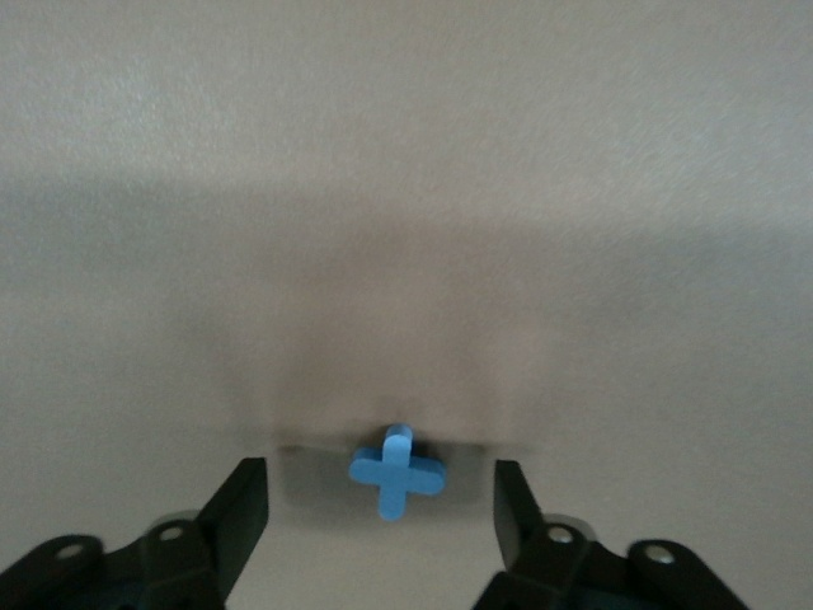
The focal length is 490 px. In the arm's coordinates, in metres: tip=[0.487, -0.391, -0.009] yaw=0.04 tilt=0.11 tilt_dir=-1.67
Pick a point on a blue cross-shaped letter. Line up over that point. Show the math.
Blue cross-shaped letter: at (398, 473)
Going straight down, the gripper lands at: (379, 496)
Error right in the image ≈ 0.008 m
Error up in the image ≈ 0.015 m
Image right, in the arm's axes = (cos(yaw), sin(yaw)) = (cos(0.04), sin(0.04)) = (0.999, 0.040)
Image up, in the arm's axes = (-sin(yaw), cos(yaw)) = (-0.040, 0.999)
Move = error right × image right + error up × image up = 0.008 × (0.999, 0.040) + 0.015 × (-0.040, 0.999) = (0.007, 0.015) m
Target = tip + move = (0.487, -0.391) + (0.007, 0.015) = (0.494, -0.376) m
Distance to move = √(0.007² + 0.015²) = 0.017 m
Lined up already (within 0.02 m)? 0.017 < 0.02, so yes
